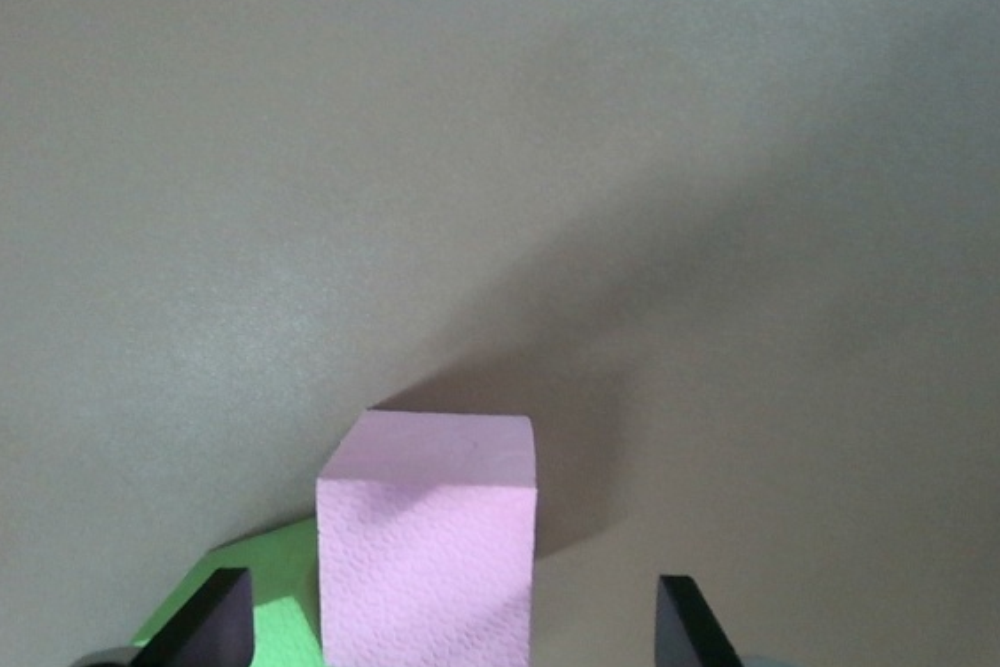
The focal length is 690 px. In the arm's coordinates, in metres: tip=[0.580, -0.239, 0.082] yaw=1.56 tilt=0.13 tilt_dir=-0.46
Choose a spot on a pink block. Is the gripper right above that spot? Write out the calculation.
Pink block: pixel (424, 494)
Going straight down, the gripper lands at: (466, 555)
Gap right in the picture: about -0.010 m
Gap up in the picture: about 0.019 m
Picture right, in the arm's axes = (cos(yaw), sin(yaw)) = (cos(1.56), sin(1.56)) = (0.011, 1.000)
Picture up, in the arm's axes = (-sin(yaw), cos(yaw)) = (-1.000, 0.011)
Move = gap right * picture right + gap up * picture up = -0.010 * (0.011, 1.000) + 0.019 * (-1.000, 0.011) = (-0.019, -0.010) m
New position = tip + move = (0.580, -0.239) + (-0.019, -0.010) = (0.561, -0.249) m
Distance to move = sqrt((-0.019)^2 + (-0.010)^2) = 0.021 m
Lined up (within 0.02 m)? 0.021 >= 0.02, so no
